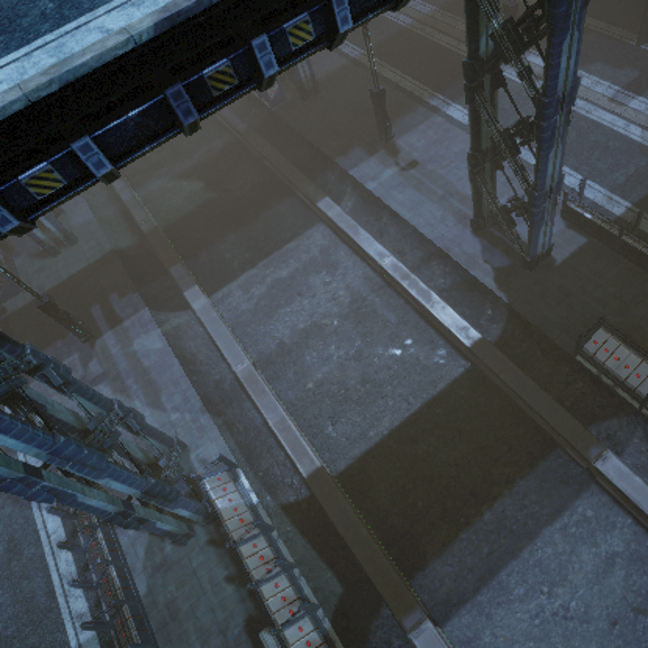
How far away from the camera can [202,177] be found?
26.0m

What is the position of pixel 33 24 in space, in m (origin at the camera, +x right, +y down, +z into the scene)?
(-3.47, -3.64, 6.39)

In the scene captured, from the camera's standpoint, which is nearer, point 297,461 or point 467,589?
point 467,589

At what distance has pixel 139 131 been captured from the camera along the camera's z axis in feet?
22.7

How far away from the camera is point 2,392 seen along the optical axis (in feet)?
31.4

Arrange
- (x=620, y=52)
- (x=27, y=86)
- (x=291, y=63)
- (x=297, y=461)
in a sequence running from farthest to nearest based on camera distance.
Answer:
(x=620, y=52), (x=297, y=461), (x=291, y=63), (x=27, y=86)

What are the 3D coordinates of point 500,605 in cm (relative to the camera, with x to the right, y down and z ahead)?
(469, 739, 1287)

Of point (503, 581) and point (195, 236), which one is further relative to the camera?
point (195, 236)

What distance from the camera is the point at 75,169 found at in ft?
22.4

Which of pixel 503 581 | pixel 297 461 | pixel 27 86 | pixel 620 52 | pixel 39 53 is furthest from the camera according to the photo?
pixel 620 52

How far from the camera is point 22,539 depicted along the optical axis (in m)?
16.7

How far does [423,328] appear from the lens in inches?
701

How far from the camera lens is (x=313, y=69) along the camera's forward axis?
87.4 feet

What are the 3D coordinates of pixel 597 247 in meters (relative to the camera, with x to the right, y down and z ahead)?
(9.46, -2.65, 16.26)

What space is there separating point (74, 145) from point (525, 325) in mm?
13635

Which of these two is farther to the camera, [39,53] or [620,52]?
[620,52]

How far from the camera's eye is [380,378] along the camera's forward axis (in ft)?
56.7

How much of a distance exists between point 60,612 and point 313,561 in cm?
728

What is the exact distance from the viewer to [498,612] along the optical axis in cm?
1280

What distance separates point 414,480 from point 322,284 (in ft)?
28.0

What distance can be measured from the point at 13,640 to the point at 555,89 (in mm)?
20344

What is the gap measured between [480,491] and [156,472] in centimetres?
1008

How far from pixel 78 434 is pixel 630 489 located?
1453 centimetres
